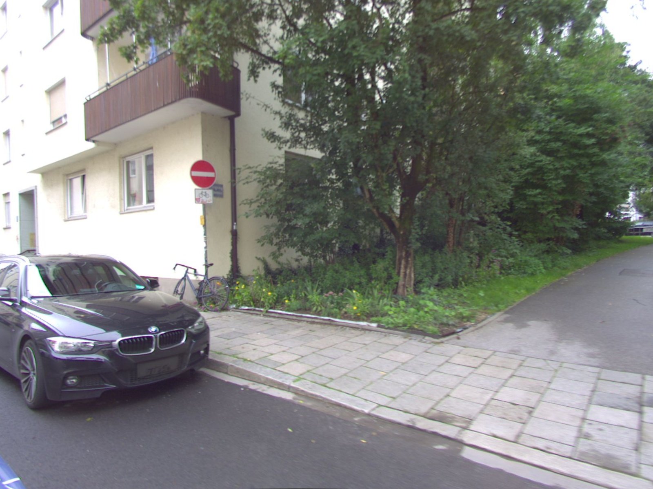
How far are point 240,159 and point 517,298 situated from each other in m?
6.71

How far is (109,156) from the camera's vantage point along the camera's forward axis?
450 inches

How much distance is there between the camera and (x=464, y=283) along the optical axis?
967cm

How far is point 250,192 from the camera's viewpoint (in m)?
9.85

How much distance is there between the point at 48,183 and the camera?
14301 millimetres

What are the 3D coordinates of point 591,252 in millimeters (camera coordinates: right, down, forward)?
(11322, 347, 18252)

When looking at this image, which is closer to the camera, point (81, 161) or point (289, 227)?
point (289, 227)

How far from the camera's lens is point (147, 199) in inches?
413

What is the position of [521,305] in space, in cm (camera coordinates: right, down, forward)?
(357, 110, 775)

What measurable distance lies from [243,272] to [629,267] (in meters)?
12.5

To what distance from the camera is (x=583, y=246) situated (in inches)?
730

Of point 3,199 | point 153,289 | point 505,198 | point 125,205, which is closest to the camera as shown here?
point 153,289

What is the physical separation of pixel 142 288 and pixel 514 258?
1081cm

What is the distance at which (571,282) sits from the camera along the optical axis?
10.8 m

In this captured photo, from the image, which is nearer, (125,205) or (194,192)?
(194,192)

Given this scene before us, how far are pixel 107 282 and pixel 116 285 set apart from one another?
0.72 feet

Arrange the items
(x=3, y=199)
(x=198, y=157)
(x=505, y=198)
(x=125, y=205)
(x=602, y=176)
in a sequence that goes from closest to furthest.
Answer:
(x=198, y=157) < (x=505, y=198) < (x=125, y=205) < (x=602, y=176) < (x=3, y=199)

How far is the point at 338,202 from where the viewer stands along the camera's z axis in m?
9.25

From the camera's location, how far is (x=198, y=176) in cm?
834

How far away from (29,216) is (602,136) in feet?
69.0

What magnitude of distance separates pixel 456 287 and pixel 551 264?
17.4 ft

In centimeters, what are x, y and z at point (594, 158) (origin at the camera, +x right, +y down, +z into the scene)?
(785, -247, 1250)

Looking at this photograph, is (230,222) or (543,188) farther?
(543,188)
